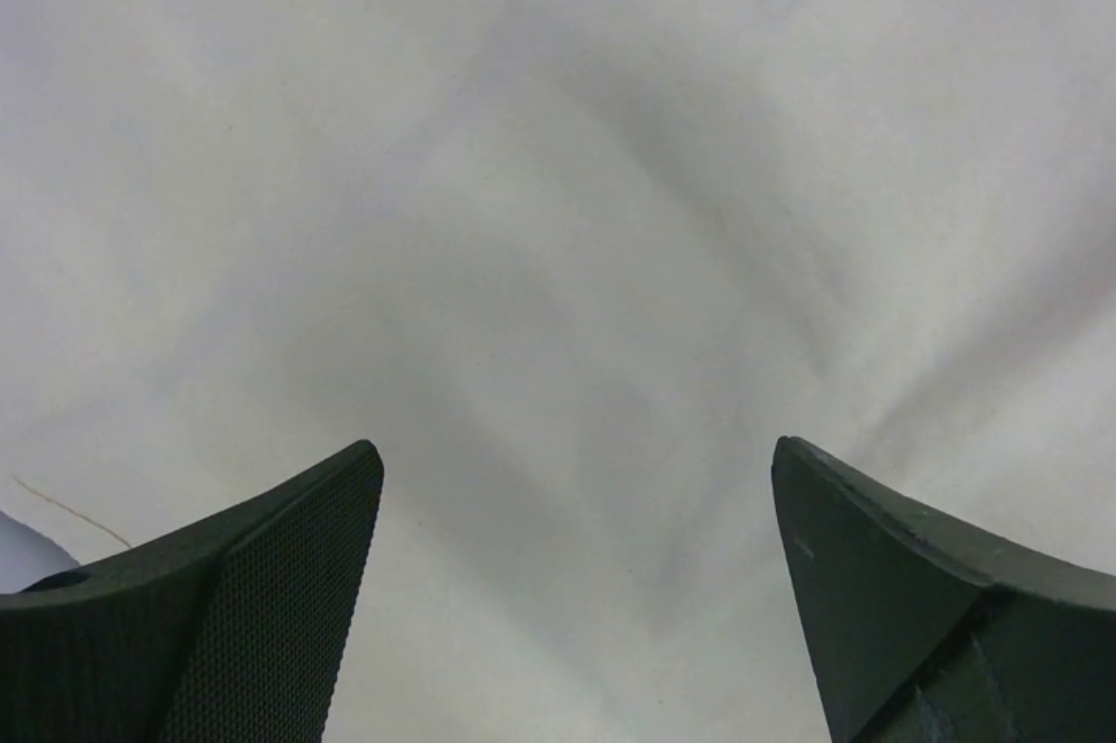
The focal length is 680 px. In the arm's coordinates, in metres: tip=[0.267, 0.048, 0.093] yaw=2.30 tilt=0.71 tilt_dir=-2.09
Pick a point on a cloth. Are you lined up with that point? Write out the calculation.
Cloth: at (558, 239)
Going straight down, the gripper lands at: (633, 374)
Gap right in the picture ≈ -0.025 m
Gap up in the picture ≈ 0.044 m
Picture right, in the arm's axes = (cos(yaw), sin(yaw)) = (cos(2.30), sin(2.30)) = (-0.666, 0.746)
Picture up, in the arm's axes = (-sin(yaw), cos(yaw)) = (-0.746, -0.666)
Move = gap right · picture right + gap up · picture up = -0.025 · (-0.666, 0.746) + 0.044 · (-0.746, -0.666) = (-0.016, -0.048) m
Goal = tip + move = (0.267, 0.048) + (-0.016, -0.048) = (0.251, 0.000) m
Length of the move = √((-0.016)² + (-0.048)²) = 0.051 m
Lined up (within 0.02 m)? 0.051 ≥ 0.02, so no
